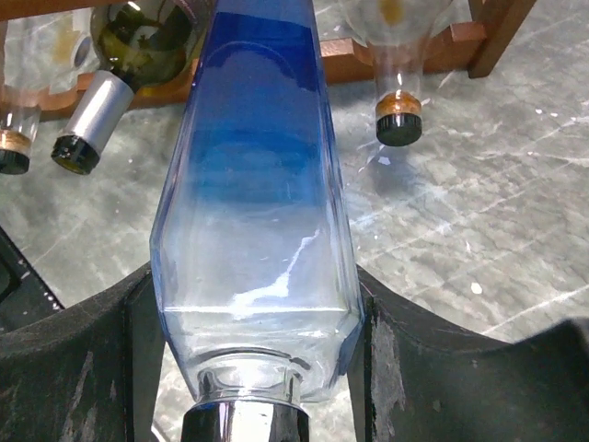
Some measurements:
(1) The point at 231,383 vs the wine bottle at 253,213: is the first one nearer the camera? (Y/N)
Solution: Y
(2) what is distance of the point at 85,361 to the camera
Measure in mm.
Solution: Roughly 75mm from the viewpoint.
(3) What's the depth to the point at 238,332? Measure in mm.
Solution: Roughly 105mm.
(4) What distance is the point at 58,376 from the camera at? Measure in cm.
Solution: Looks like 6.6cm.
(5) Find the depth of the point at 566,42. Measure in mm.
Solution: Estimated at 323mm.
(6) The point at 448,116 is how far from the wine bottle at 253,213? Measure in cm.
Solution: Best guess: 24.8cm.
